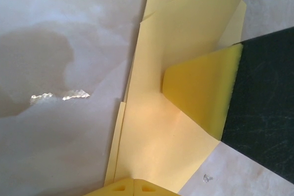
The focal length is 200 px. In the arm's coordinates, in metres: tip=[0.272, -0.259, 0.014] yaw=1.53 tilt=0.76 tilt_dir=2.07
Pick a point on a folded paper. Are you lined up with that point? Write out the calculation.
Folded paper: pixel (150, 140)
Where the gripper would land if lowered vertically: (130, 186)
Error right in the image ≈ 0.012 m
Error up in the image ≈ 0.022 m
Image right, in the arm's axes = (cos(yaw), sin(yaw)) = (cos(1.53), sin(1.53)) = (0.041, 0.999)
Image up, in the arm's axes = (-sin(yaw), cos(yaw)) = (-0.999, 0.041)
Move = error right · image right + error up · image up = 0.012 · (0.041, 0.999) + 0.022 · (-0.999, 0.041) = (-0.021, 0.013) m
New position = tip + move = (0.272, -0.259) + (-0.021, 0.013) = (0.251, -0.246) m
Length of the move = √((-0.021)² + 0.013²) = 0.025 m
Lined up (within 0.02 m)? 0.025 ≥ 0.02, so no
